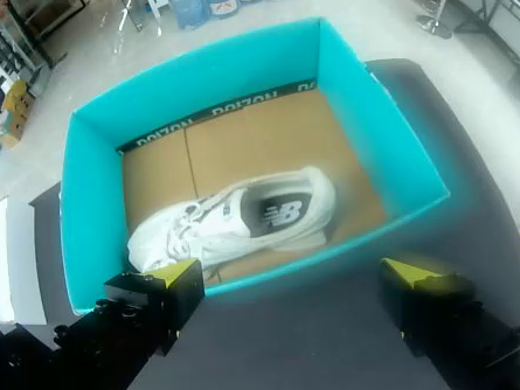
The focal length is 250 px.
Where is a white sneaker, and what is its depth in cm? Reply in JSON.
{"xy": [279, 211], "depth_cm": 29.4}
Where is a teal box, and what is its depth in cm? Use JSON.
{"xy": [240, 65], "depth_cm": 33.1}
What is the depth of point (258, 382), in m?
0.25
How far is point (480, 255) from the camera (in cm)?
31.1
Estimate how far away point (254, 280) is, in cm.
17.6
